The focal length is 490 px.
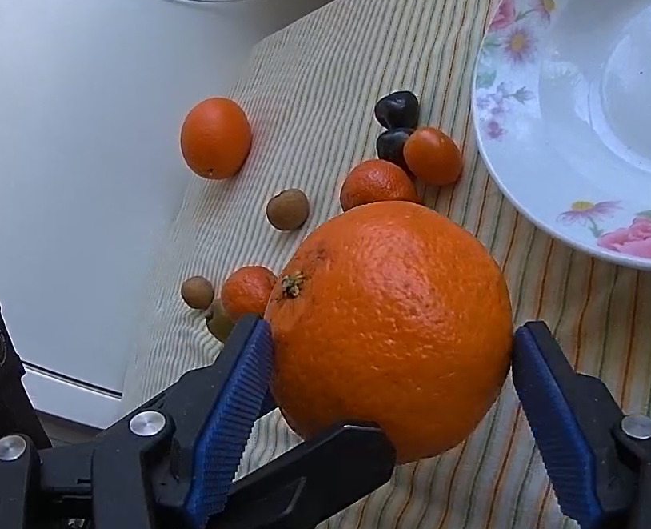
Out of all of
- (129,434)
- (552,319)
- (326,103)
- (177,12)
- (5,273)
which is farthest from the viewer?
(177,12)

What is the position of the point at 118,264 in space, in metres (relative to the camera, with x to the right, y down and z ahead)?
(-0.214, 0.004, 0.482)

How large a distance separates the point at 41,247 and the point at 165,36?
262mm

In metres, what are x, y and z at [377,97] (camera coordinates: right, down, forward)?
(0.031, -0.103, 0.293)

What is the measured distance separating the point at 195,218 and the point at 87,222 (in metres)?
0.119

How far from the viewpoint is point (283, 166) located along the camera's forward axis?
35.6cm

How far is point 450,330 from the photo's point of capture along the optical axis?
0.306ft

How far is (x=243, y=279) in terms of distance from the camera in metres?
0.270

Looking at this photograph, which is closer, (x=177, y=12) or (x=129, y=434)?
(x=129, y=434)

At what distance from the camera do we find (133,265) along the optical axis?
1.614ft

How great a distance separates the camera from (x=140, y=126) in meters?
0.484

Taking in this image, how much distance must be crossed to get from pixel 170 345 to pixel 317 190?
0.189 m

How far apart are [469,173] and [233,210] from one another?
230 mm

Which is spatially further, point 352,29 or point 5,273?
point 5,273

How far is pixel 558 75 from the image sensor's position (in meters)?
0.169

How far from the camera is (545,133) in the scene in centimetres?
16.1

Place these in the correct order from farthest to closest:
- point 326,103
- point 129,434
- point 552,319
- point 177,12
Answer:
1. point 177,12
2. point 326,103
3. point 552,319
4. point 129,434

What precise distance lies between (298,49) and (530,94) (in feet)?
1.004

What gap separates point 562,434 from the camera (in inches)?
3.00

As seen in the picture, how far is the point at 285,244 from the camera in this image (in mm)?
312

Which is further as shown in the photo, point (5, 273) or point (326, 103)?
point (5, 273)

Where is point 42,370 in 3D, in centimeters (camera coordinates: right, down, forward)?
(-29.1, 11.5, 44.0)

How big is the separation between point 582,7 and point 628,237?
0.364 feet
